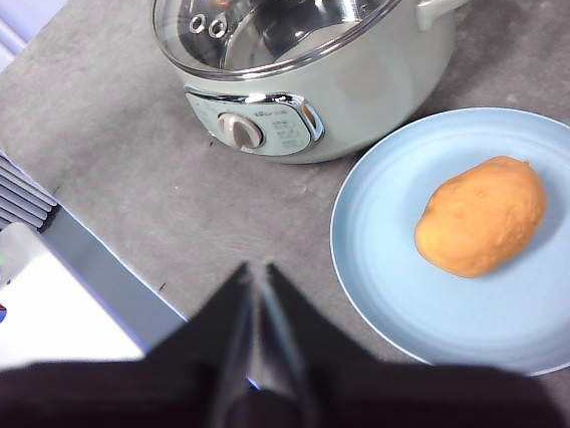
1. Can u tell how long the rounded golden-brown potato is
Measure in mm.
87
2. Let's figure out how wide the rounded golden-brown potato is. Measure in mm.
61
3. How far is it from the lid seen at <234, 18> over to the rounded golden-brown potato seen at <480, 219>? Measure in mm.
308
